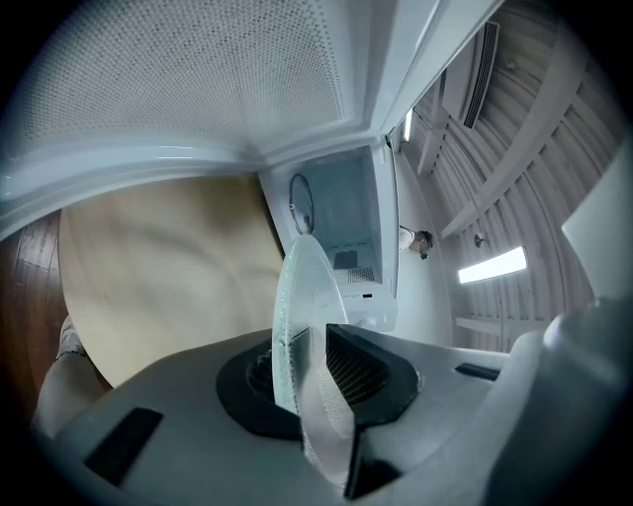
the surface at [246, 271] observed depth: 240 mm.
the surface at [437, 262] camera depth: 2562 mm.
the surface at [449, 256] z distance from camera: 2487 mm.
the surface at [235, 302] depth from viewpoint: 207 mm.
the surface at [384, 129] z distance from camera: 154 mm.
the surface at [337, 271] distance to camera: 422 mm.
